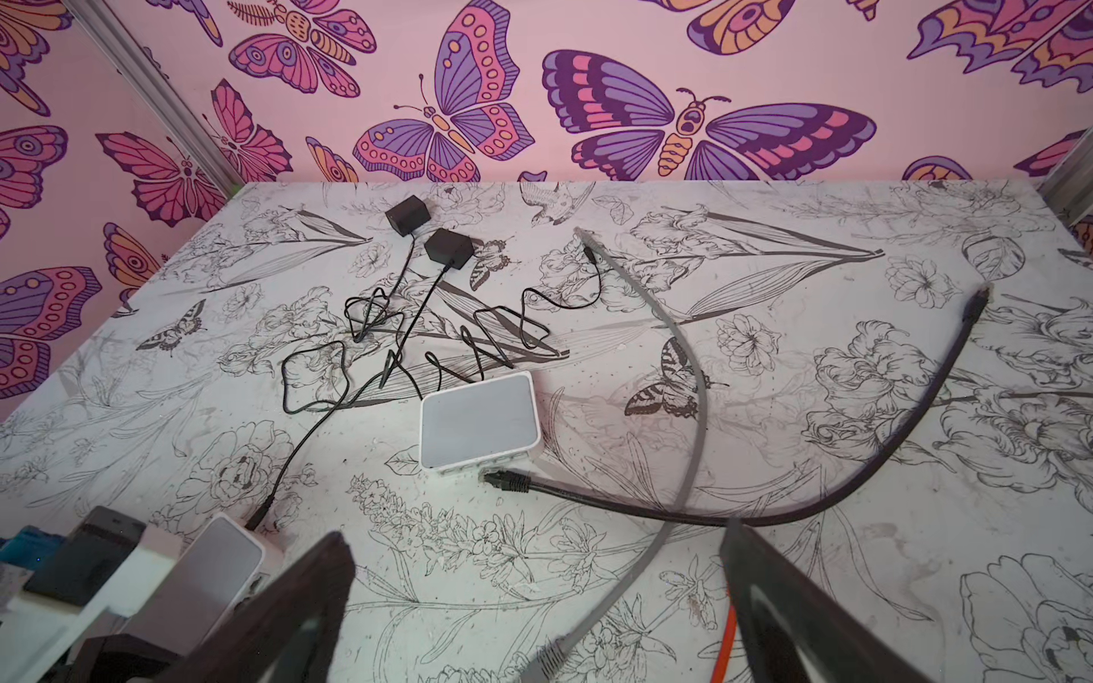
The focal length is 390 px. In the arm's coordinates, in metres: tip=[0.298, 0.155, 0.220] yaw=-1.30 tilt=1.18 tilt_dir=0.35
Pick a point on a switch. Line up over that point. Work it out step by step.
Switch: at (476, 423)
Spot straight below the gripper: (592, 631)
Error right in the image ≈ -0.084 m
Error up in the image ≈ 0.135 m
Image right, in the arm's axes = (cos(yaw), sin(yaw)) = (cos(-1.30), sin(-1.30)) = (0.267, -0.964)
Image up, in the arm's axes = (-sin(yaw), cos(yaw)) = (0.964, 0.267)
Move = error right * image right + error up * image up = -0.084 * (0.267, -0.964) + 0.135 * (0.964, 0.267) = (0.108, 0.117) m
New position = tip + move = (0.298, 0.155) + (0.108, 0.117) = (0.406, 0.272) m
Distance to move = sqrt(0.108^2 + 0.117^2) = 0.159 m
Already lined up (within 0.02 m)? 0.159 >= 0.02, so no
